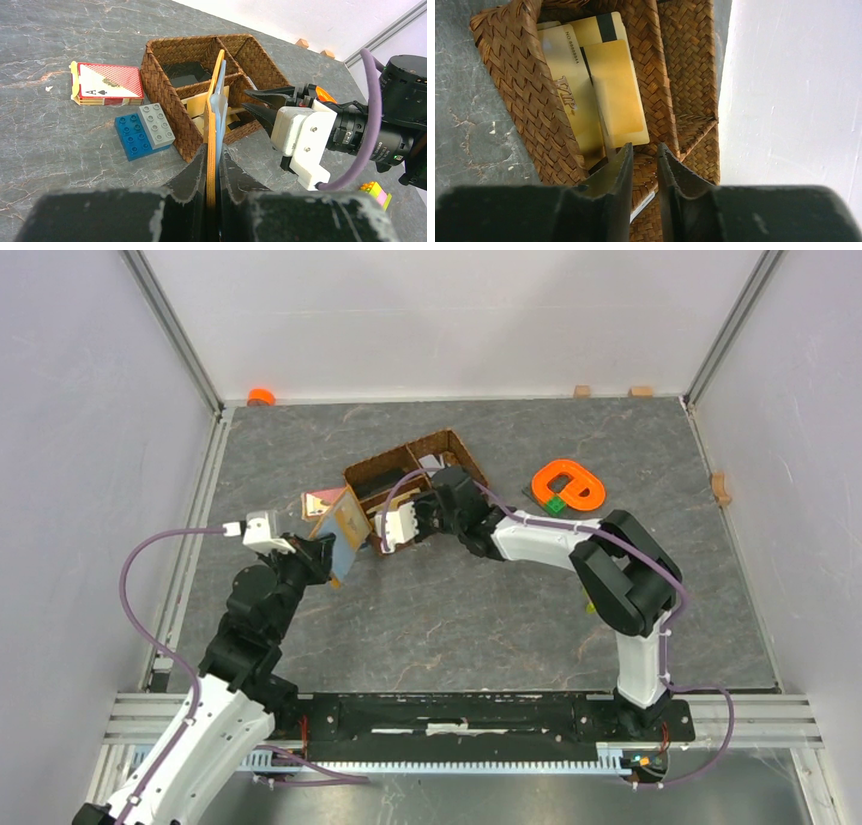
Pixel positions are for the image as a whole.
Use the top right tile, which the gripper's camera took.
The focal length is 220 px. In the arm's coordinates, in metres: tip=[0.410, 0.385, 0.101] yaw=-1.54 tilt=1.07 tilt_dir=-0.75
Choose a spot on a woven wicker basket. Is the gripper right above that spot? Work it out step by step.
Woven wicker basket: at (531, 96)
Going straight down, the gripper lands at: (583, 130)
Offset right in the picture: about -0.055 m
Offset up in the picture: about 0.037 m
Picture right, in the arm's axes = (cos(yaw), sin(yaw)) = (cos(-1.54), sin(-1.54)) = (0.031, -1.000)
Picture up, in the arm's axes = (-sin(yaw), cos(yaw)) = (1.000, 0.031)
Move = offset right * picture right + offset up * picture up = -0.055 * (0.031, -1.000) + 0.037 * (1.000, 0.031) = (0.035, 0.056) m
New position = tip + move = (0.410, 0.385) + (0.035, 0.056) = (0.445, 0.441) m
Distance to move = sqrt(0.035^2 + 0.056^2) = 0.066 m
Lined up (within 0.02 m)? 0.066 >= 0.02, so no
